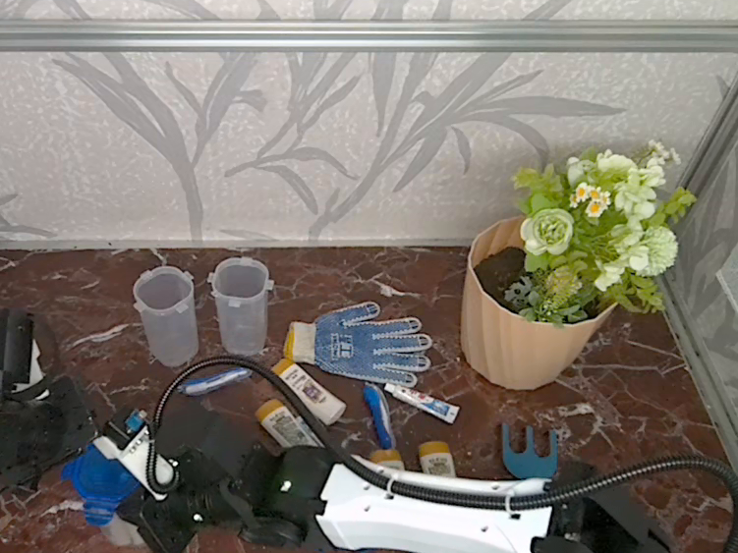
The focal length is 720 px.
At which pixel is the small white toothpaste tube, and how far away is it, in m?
(449, 414), 1.016 m
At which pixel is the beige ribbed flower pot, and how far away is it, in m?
(513, 350), 0.952 m
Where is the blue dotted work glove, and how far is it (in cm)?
(390, 350), 108.9 cm
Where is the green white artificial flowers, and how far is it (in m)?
(601, 219), 0.856 m
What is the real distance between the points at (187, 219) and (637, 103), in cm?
72.5
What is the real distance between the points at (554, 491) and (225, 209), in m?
0.83
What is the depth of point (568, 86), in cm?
105.5
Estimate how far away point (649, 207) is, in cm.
85.7
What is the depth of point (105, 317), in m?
1.14
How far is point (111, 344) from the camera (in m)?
1.10
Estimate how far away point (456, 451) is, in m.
0.99
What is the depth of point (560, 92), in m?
1.06
